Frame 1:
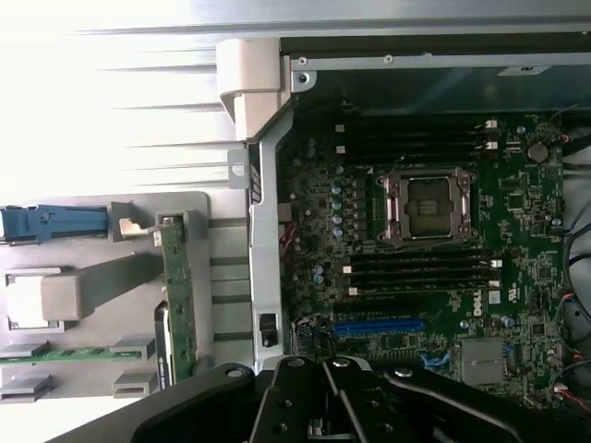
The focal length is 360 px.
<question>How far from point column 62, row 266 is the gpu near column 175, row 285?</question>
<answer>146 millimeters.</answer>
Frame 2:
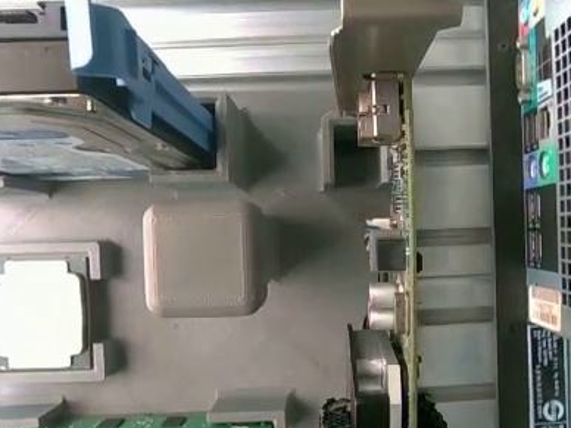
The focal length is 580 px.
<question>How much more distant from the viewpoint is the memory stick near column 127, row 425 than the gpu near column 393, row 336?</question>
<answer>124 millimeters.</answer>
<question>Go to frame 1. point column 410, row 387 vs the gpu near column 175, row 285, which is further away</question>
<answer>The gpu near column 175, row 285.</answer>
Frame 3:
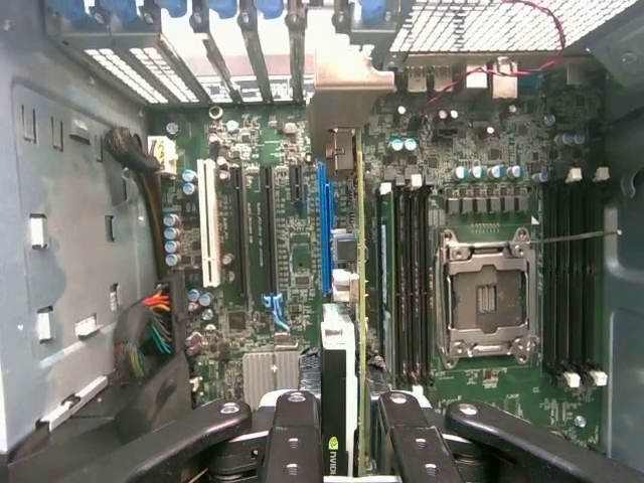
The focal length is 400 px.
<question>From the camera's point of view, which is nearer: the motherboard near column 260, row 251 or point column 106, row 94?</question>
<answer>Point column 106, row 94.</answer>
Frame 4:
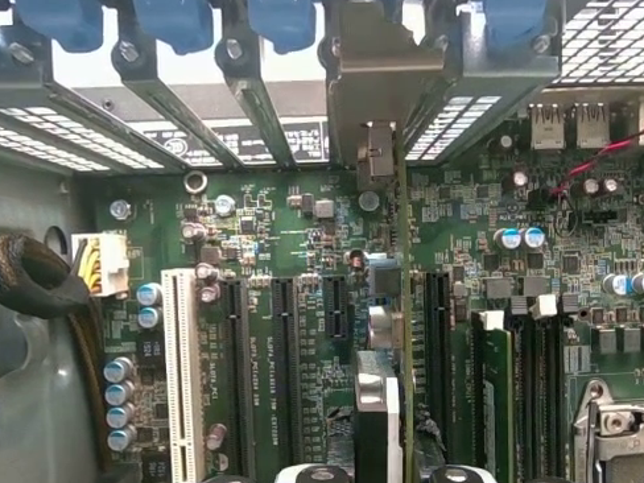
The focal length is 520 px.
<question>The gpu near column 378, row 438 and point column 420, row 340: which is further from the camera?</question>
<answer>Point column 420, row 340.</answer>
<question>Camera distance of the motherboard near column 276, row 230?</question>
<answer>214 millimeters.</answer>
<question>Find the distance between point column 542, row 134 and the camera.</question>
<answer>197 millimeters.</answer>
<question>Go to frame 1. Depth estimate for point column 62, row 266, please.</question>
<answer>366 millimeters.</answer>
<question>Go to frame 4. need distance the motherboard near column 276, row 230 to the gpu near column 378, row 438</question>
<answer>111 millimeters.</answer>
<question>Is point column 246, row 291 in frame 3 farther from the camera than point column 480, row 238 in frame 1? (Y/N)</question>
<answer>N.</answer>
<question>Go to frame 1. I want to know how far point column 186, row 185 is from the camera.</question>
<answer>375 millimeters.</answer>
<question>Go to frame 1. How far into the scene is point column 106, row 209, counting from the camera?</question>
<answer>331 millimeters.</answer>
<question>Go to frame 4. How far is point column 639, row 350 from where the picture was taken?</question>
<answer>203 millimeters.</answer>
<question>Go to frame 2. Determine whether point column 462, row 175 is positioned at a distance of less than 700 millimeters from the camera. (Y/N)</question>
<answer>Y.</answer>
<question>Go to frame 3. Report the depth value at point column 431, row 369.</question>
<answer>293 millimeters.</answer>
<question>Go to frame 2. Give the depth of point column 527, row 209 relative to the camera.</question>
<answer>260 millimeters.</answer>
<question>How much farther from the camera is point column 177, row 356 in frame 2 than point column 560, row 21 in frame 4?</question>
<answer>184 millimeters.</answer>
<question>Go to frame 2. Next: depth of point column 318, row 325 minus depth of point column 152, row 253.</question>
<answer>136 millimeters.</answer>
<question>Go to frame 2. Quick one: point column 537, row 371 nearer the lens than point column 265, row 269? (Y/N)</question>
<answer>N.</answer>
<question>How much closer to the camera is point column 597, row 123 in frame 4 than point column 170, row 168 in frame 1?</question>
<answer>177 millimeters.</answer>
